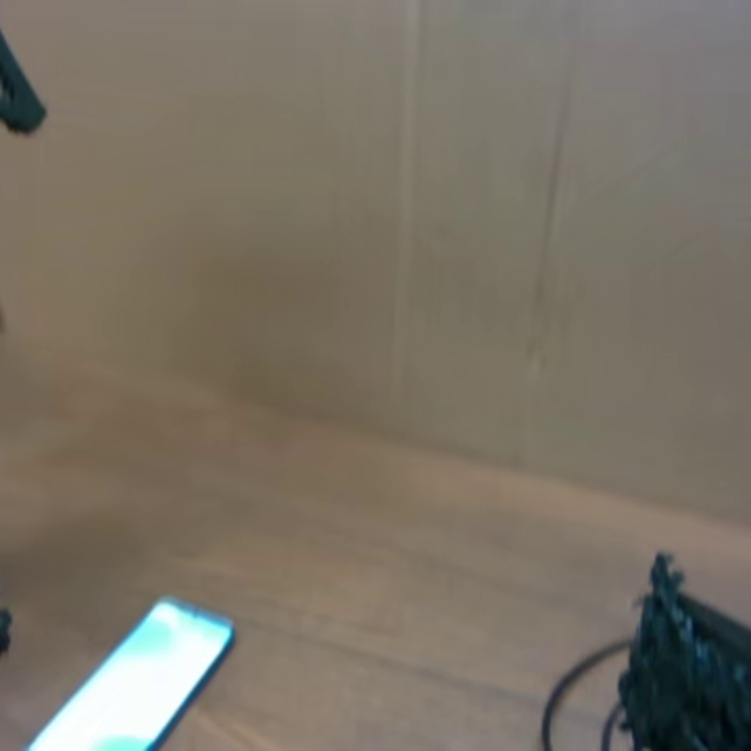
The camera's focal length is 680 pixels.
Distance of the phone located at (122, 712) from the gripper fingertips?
43.4 centimeters.
